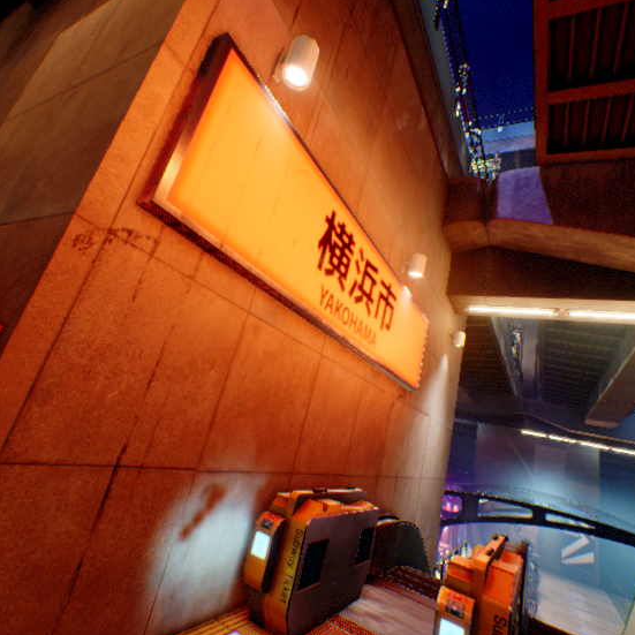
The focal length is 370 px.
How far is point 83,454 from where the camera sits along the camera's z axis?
2504 mm

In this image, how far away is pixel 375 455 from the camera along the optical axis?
22.0 feet

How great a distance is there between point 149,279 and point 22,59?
5.40 m

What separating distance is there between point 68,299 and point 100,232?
1.59 feet

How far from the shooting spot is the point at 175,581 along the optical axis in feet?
10.5

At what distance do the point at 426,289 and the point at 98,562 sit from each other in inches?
308

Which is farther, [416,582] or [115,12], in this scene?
[416,582]

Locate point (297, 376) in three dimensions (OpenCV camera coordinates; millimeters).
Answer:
(-229, 706, 4505)

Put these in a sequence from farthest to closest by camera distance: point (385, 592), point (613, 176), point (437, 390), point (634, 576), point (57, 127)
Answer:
point (634, 576), point (437, 390), point (613, 176), point (385, 592), point (57, 127)

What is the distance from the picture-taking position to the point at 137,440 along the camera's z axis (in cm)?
282

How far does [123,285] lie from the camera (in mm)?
2641

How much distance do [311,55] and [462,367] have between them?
96.8 ft

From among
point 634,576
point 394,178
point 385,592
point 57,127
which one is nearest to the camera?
point 57,127

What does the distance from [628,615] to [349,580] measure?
18.7 feet

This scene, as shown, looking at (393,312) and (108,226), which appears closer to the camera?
(108,226)

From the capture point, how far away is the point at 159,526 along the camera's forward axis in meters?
3.03

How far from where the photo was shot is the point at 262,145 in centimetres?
343

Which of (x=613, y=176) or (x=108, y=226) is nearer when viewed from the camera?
(x=108, y=226)

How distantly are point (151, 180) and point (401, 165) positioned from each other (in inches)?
216

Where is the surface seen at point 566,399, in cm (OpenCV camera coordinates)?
(2151, 702, 3128)

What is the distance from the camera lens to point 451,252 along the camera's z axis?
10626 millimetres

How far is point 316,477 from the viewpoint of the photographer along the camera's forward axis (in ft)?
16.5

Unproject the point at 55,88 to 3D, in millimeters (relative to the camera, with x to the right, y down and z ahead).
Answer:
(-2702, -2381, 3851)
